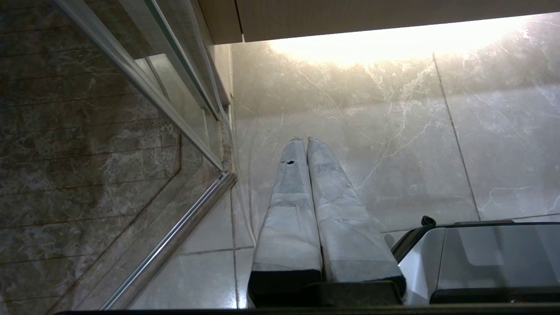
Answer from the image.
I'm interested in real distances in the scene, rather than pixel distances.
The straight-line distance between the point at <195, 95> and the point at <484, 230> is 0.502 m.
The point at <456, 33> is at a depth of 0.774 m.
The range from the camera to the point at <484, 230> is 0.412 m.
